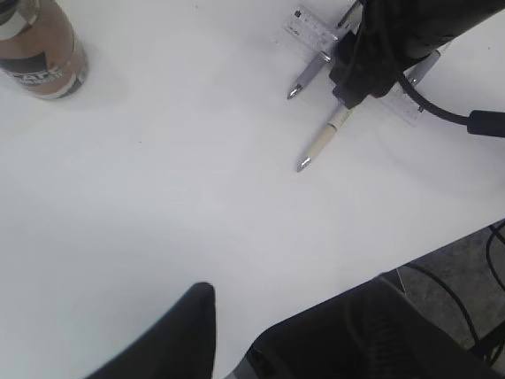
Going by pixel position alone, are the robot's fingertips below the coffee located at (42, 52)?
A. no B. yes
B.

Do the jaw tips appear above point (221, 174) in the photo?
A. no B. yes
A.

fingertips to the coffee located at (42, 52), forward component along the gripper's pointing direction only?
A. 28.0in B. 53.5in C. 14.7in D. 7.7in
D.

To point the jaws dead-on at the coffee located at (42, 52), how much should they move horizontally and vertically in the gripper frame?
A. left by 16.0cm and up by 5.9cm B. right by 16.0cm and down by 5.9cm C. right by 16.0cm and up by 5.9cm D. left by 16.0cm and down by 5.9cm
A.

